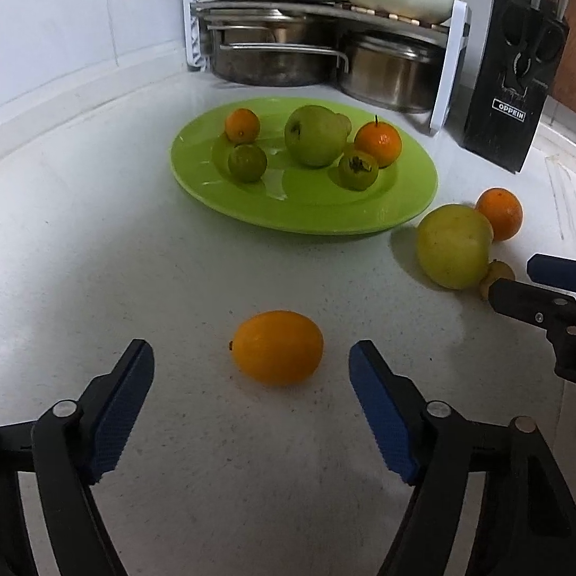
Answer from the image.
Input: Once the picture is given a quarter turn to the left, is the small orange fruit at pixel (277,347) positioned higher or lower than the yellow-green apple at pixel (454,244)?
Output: Lower
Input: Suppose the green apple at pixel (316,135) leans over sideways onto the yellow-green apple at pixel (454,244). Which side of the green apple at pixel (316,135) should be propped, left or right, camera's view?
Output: Right
